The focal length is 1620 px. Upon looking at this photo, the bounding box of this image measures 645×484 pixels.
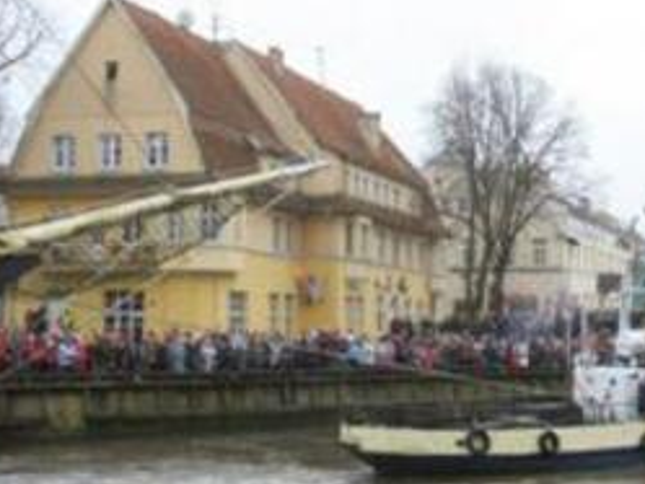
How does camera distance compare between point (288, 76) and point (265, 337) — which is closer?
point (265, 337)

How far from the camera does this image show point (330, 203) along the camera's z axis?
54143 mm

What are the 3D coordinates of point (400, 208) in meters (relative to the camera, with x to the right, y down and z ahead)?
(3.17, -1.37, 65.86)

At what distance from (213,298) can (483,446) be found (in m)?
23.3

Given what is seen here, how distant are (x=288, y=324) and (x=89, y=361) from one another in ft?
58.5

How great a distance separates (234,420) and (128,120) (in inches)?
556

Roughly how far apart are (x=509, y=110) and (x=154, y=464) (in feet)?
114

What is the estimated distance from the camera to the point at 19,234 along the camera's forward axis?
21.6 meters

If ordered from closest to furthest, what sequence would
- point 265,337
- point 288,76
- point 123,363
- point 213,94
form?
point 123,363, point 265,337, point 213,94, point 288,76

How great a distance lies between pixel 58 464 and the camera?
29.8 m

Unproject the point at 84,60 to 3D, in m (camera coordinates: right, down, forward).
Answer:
(-7.20, -5.51, 50.02)

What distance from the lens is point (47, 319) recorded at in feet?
149

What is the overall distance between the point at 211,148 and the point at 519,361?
12.0 meters

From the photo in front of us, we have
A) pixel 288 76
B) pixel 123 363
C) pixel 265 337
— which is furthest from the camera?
pixel 288 76

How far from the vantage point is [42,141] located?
4970 cm

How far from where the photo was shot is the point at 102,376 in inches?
1410

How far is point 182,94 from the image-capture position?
160 ft

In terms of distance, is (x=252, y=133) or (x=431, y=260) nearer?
(x=252, y=133)

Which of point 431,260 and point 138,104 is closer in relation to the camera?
point 138,104

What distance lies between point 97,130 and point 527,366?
49.9ft

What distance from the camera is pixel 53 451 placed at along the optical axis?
32.7 m

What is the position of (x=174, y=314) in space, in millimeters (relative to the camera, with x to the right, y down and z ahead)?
(-4296, 2123, 48000)

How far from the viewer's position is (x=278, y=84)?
57994mm
